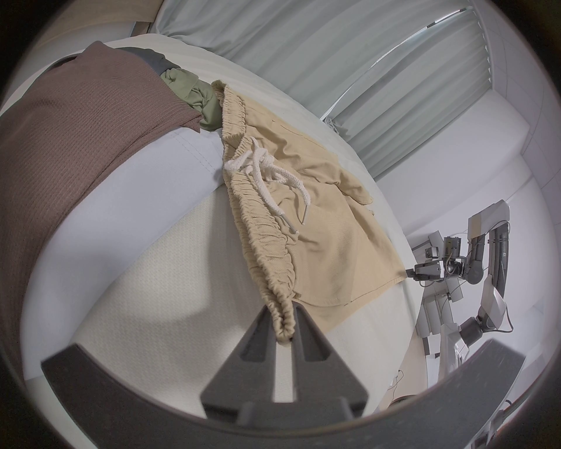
| foreground pick, the surface at (156, 138) vs the surface at (294, 117) | surface at (156, 138) |
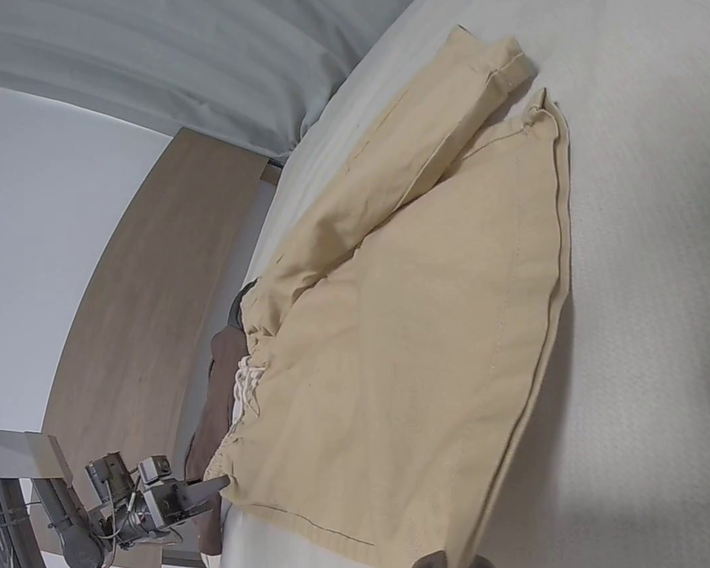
| foreground pick, the surface at (383, 498) vs the surface at (638, 384) | surface at (638, 384) |
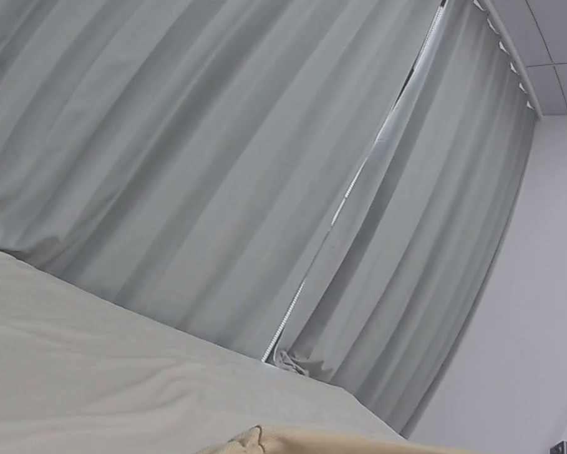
| foreground pick, the surface at (269, 225) vs the surface at (398, 336) | surface at (269, 225) |
